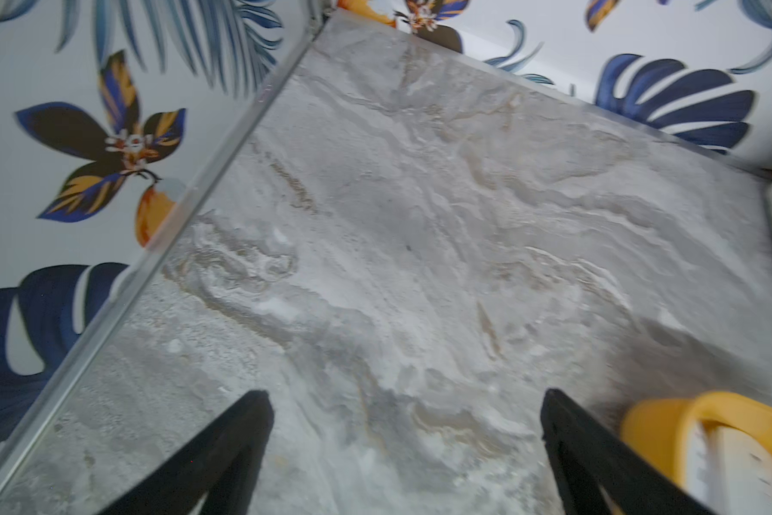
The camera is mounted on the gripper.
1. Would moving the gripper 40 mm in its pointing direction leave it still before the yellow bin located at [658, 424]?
Yes.
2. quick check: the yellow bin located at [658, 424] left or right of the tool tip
Right.
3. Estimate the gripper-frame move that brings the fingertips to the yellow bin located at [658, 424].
180 mm right, 112 mm down, 68 mm forward.
